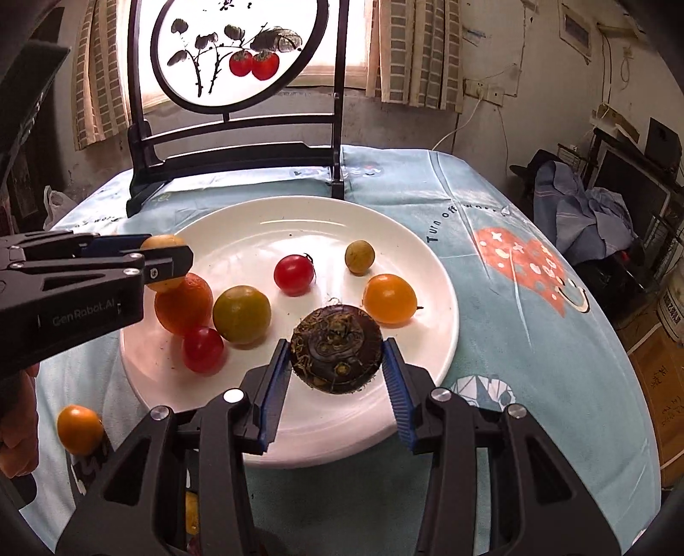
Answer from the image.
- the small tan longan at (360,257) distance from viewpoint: 22 cm
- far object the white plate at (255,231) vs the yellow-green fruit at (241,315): The white plate
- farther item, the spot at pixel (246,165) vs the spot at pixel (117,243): The spot at pixel (246,165)
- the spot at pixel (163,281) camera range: 14 cm
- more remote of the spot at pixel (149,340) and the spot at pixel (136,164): The spot at pixel (136,164)
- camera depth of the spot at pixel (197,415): 7 cm
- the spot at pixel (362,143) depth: 93 cm
